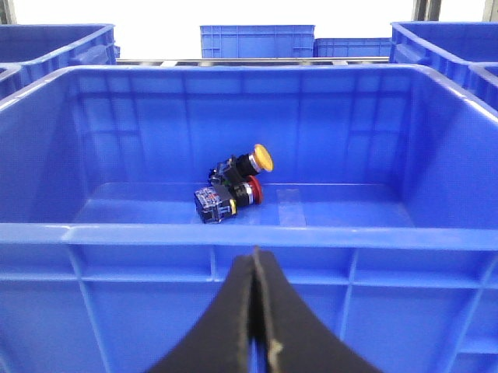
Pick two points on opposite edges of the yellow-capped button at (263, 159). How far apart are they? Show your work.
Actual size ≈ 3.7 cm
Edges: (256, 144), (269, 171)
Size in pixels = sqrt((269 - 256)^2 + (171 - 144)^2) = 30 px
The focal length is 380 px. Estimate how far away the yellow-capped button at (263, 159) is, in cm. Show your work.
Distance from the camera = focal length * actual size / size in pixels = 380 * 3.7 / 30 = 46.9 cm
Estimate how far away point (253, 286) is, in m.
0.093
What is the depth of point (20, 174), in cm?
35.8
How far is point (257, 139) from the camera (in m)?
0.489
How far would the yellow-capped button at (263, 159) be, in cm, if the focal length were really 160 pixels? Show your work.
Distance from the camera = focal length * actual size / size in pixels = 160 * 3.7 / 30 = 19.7 cm
